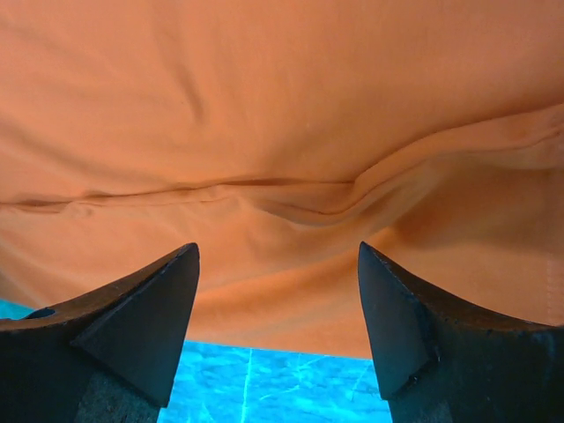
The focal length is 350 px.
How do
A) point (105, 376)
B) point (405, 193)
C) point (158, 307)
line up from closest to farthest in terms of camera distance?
point (105, 376) → point (158, 307) → point (405, 193)

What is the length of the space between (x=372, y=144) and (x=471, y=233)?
0.06 meters

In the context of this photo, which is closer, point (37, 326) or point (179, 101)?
point (37, 326)

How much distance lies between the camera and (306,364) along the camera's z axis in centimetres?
23.3

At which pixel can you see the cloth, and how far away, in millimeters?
[300,203], 175 millimeters

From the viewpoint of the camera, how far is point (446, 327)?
0.07 meters

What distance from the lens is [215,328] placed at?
0.25 meters

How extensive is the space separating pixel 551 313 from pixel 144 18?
0.23 meters

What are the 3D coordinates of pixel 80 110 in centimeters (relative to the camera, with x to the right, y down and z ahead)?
(-11.8, -5.6, 19.4)

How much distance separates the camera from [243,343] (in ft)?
0.80

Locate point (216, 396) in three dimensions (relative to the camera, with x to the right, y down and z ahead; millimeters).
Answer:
(-62, 158, 291)

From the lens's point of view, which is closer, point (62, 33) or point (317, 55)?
point (317, 55)

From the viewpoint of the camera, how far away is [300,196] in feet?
0.57

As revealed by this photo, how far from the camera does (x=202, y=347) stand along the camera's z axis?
0.865 feet

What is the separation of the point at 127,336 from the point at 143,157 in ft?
0.44

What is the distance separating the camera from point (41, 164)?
22.6 centimetres

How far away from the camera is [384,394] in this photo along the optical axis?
0.344 ft

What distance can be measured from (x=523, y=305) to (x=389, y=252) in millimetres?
66
